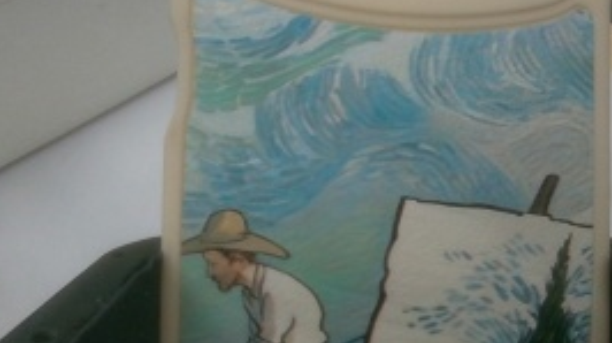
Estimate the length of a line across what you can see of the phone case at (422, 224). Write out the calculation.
Actual size ≈ 7.0 cm
Endpoints: (163, 223), (605, 225)
Size in the image = sqrt((605 - 163)^2 + (225 - 223)^2) = 442 px
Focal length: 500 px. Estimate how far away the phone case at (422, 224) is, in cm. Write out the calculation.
Depth = focal length * actual size / size in the image = 500 * 7.0 / 442 = 7.9 cm
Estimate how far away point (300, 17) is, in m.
0.079
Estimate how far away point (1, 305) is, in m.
0.246
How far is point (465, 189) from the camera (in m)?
0.077
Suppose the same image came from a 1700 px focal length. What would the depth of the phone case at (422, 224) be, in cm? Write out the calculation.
Depth = focal length * actual size / size in the image = 1700 * 7.0 / 442 = 26.9 cm
